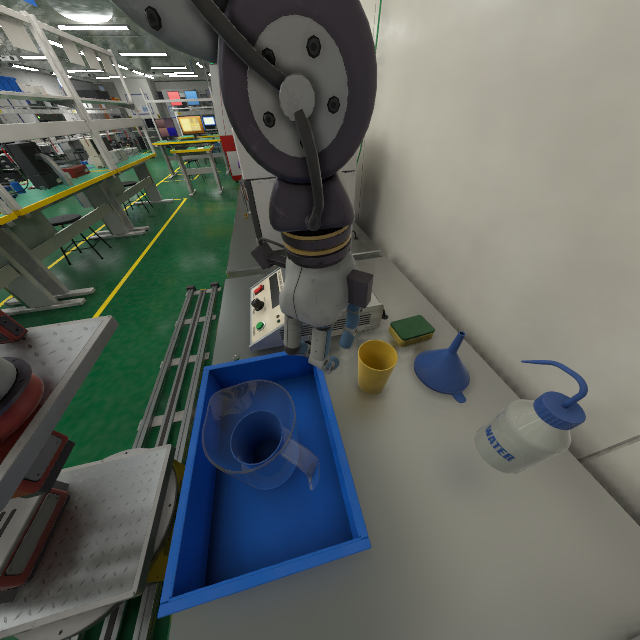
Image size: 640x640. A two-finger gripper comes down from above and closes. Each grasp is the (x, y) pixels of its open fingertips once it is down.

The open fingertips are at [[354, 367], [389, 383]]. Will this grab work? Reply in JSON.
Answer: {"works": true}

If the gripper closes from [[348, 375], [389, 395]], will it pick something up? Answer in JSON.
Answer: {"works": false, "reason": "slips"}

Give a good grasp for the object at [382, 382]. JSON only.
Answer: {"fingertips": [[353, 366], [394, 383]]}

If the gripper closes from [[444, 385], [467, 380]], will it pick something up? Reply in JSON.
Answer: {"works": false, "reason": "slips"}

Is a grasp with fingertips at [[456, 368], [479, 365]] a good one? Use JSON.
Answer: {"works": false, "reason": "finger_hits_object"}

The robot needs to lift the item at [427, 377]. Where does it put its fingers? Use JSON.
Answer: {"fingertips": [[443, 331], [470, 362]]}

